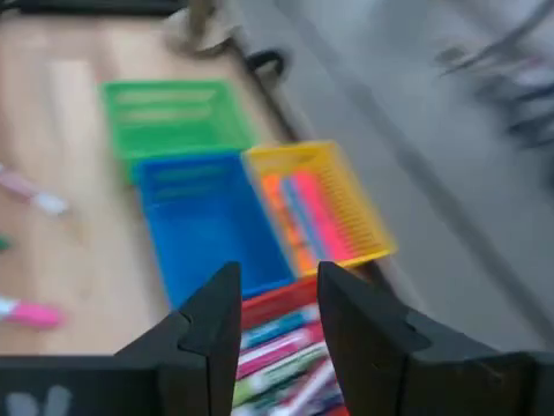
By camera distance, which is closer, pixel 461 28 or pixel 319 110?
pixel 319 110

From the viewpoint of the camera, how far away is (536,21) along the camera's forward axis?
3.088 metres

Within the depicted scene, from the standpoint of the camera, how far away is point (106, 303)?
1.039 ft

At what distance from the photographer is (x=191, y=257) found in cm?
36.8

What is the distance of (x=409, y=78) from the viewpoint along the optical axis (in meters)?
2.679

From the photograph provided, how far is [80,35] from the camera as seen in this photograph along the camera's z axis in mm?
508

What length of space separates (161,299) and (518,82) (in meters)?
3.522

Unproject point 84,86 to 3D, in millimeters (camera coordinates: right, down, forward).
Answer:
(-245, -155, 456)

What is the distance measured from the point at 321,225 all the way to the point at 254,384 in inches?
7.27

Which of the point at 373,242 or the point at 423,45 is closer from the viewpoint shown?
the point at 373,242

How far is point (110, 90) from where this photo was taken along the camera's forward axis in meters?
0.396

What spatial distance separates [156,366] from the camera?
3.5 centimetres

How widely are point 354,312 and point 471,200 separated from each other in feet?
7.290

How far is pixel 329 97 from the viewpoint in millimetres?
2231

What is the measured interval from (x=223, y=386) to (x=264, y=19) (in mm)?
2856

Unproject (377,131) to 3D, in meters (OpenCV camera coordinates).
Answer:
(0.565, -0.433, 2.174)

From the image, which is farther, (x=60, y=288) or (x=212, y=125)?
(x=212, y=125)

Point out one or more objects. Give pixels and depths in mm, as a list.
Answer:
- yellow basket [317,208]: 437 mm
